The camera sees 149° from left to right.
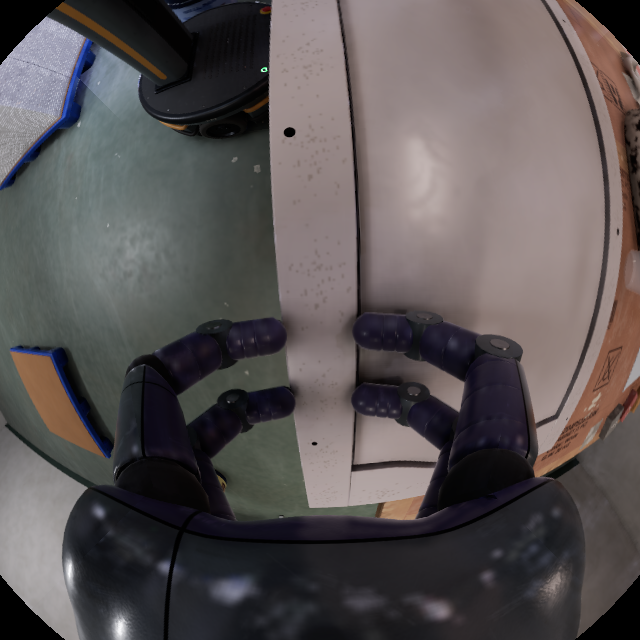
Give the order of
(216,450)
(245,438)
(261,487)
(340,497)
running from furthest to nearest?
(261,487)
(245,438)
(340,497)
(216,450)

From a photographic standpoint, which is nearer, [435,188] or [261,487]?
[435,188]

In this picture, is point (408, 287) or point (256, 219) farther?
point (256, 219)

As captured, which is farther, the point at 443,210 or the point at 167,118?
the point at 167,118

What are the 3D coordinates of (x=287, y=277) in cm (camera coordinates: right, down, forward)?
(-1.6, -2.1, 12.0)

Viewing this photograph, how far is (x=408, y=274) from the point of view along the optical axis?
4.95 inches

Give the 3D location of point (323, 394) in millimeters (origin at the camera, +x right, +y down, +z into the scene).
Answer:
(2, 45, 146)

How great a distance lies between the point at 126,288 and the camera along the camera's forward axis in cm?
93.1

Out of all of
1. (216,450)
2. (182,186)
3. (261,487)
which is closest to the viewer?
(216,450)

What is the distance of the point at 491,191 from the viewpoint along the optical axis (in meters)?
0.107

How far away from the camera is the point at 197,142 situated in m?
0.722

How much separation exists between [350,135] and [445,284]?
0.095m

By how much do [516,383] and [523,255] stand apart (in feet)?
0.386

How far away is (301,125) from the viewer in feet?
0.304

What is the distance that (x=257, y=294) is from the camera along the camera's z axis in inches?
37.43

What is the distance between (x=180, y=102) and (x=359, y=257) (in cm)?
85.0

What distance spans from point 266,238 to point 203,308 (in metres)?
0.403

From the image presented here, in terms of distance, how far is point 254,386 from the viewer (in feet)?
3.628

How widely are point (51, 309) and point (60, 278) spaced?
0.314 meters

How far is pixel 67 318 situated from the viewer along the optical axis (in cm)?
98.4

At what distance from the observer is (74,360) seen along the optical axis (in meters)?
1.093

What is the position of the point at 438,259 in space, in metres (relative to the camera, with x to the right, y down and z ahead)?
(0.065, -0.033, 0.123)

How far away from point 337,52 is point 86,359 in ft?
6.179
